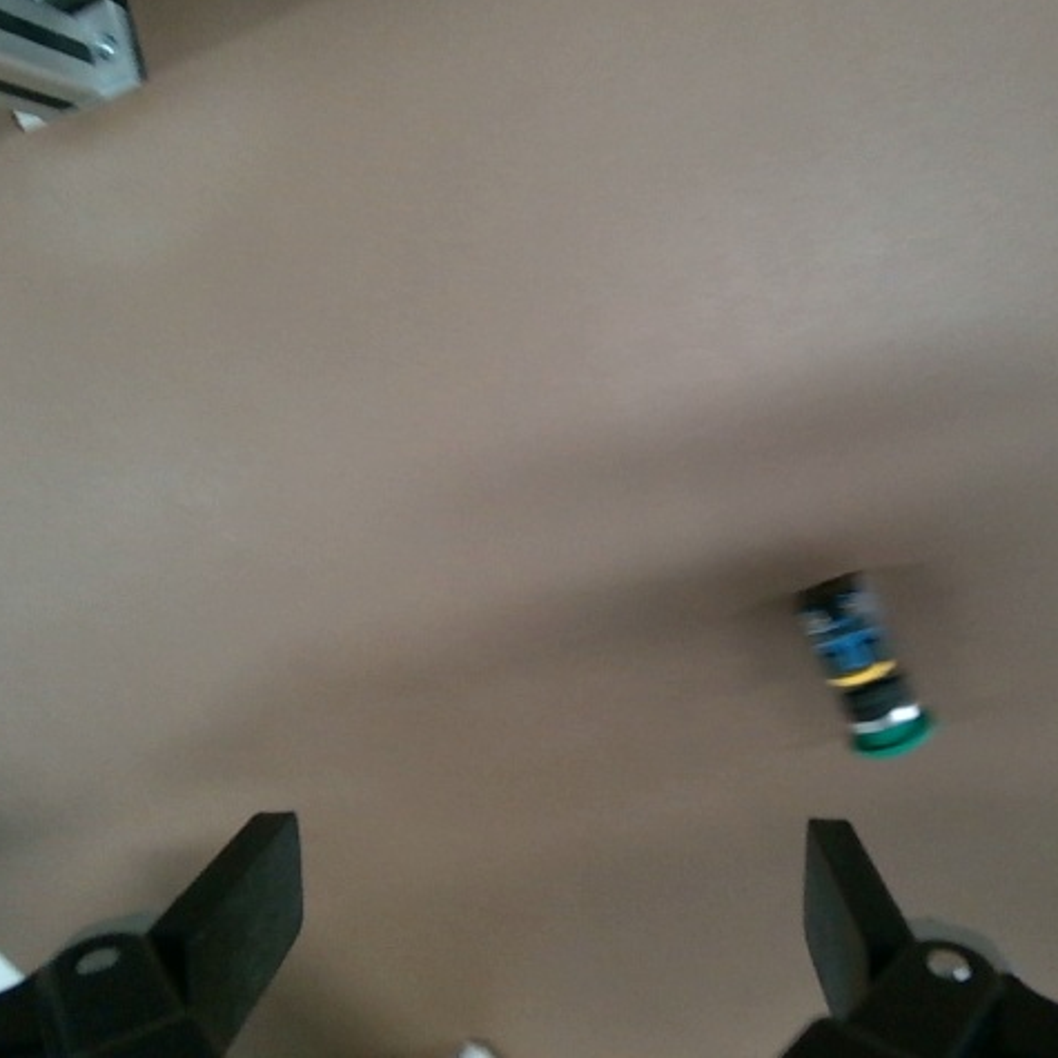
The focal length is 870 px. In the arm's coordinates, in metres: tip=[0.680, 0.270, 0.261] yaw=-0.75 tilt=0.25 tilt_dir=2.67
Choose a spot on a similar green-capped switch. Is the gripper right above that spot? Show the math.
Similar green-capped switch: at (863, 664)
Going straight down, the gripper lands at: (722, 552)
Error right in the picture ≈ 0.066 m
Error up in the picture ≈ -0.040 m
Picture right, in the arm's axes = (cos(yaw), sin(yaw)) = (cos(-0.75), sin(-0.75)) = (0.732, -0.682)
Picture up, in the arm's axes = (-sin(yaw), cos(yaw)) = (0.682, 0.732)
Move = error right * picture right + error up * picture up = 0.066 * (0.732, -0.682) + (-0.040) * (0.682, 0.732) = (0.021, -0.074) m
Target = tip + move = (0.680, 0.270) + (0.021, -0.074) = (0.701, 0.196) m
Distance to move = sqrt(0.021^2 + (-0.074)^2) = 0.077 m
Lined up (within 0.02 m)? 0.077 >= 0.02, so no
